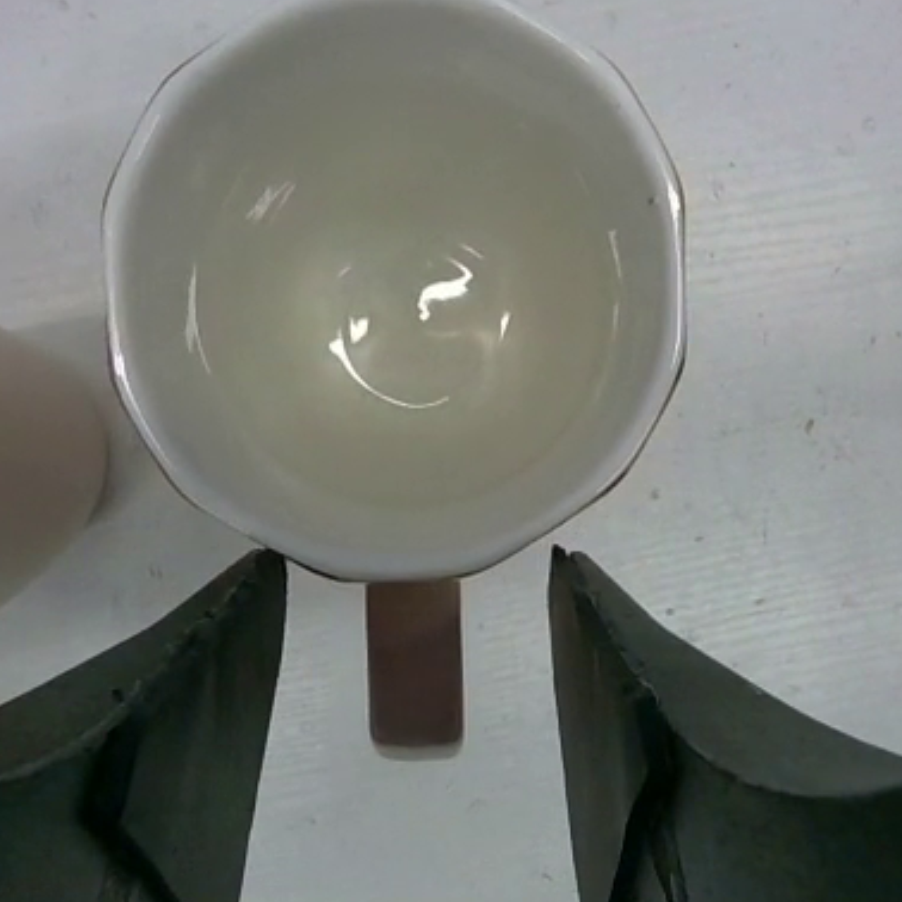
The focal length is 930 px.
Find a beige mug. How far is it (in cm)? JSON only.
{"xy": [454, 289], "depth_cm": 23.2}
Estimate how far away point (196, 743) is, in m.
0.101
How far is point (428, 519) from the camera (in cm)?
14.5
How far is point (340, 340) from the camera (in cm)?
23.3
